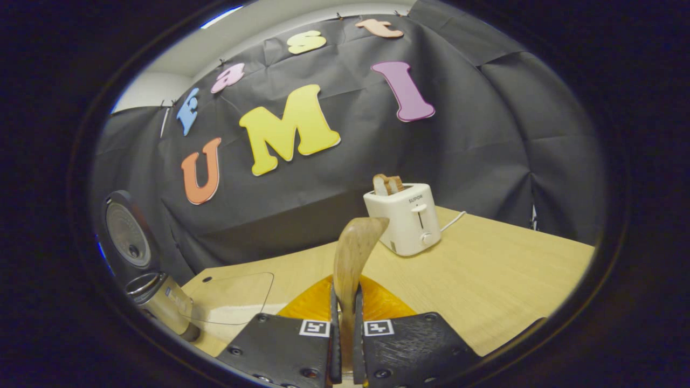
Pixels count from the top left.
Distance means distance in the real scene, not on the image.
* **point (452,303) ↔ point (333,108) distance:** 65.9 centimeters.
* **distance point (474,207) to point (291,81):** 91.2 centimeters.
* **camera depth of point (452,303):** 19.1 centimeters.
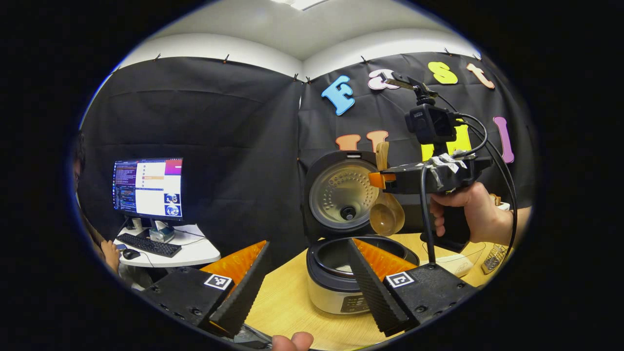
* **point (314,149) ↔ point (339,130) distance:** 20.9 centimeters.
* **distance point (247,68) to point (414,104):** 108.7 centimeters.
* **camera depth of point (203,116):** 62.9 centimeters.
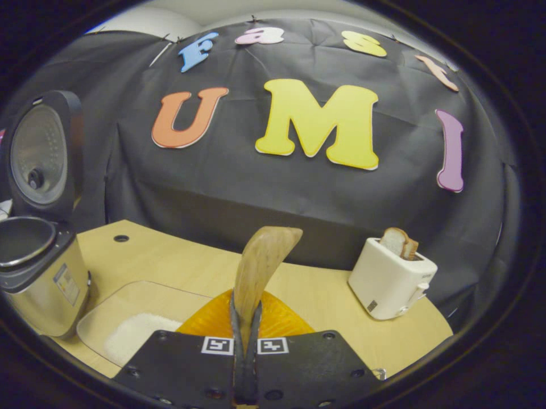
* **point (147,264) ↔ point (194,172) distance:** 37.0 centimeters.
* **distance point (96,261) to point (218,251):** 35.6 centimeters.
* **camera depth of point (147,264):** 35.1 centimeters.
